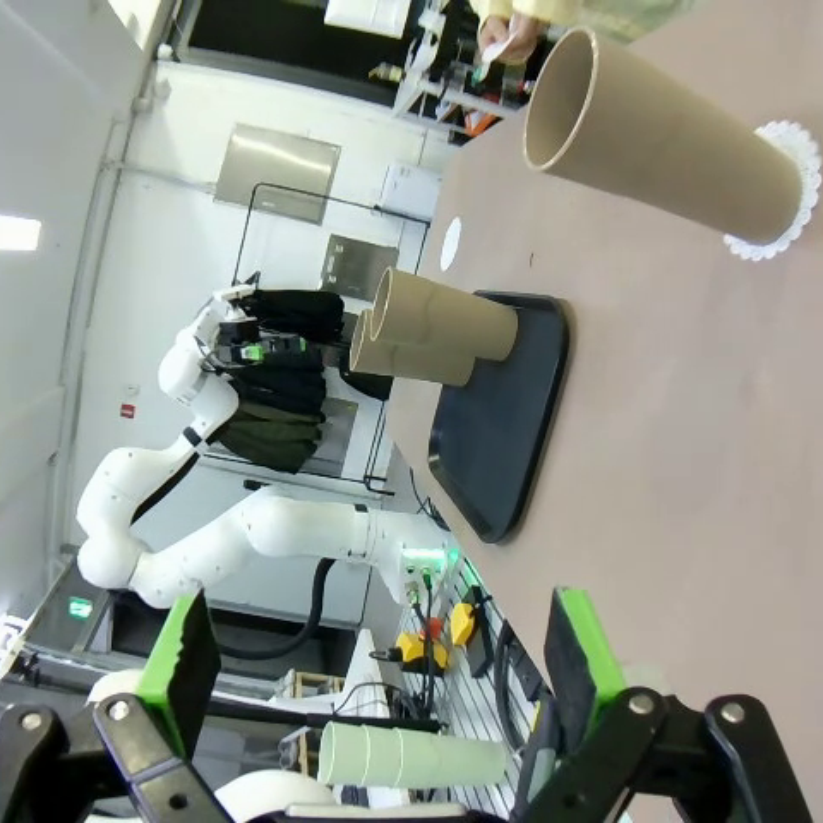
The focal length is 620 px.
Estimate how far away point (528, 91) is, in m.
2.848
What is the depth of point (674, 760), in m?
0.084
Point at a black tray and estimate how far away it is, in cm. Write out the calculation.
Position in the image: (492, 420)
Edges: (463, 514), (532, 295)
Span in the image = √((532 - 463)² + (514 - 295)²) = 230 px
Real span ≈ 26.6 cm
Depth = focal length · real span / span in the image = 620 · 26.6 / 230 = 71.7 cm
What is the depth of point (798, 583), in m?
0.260
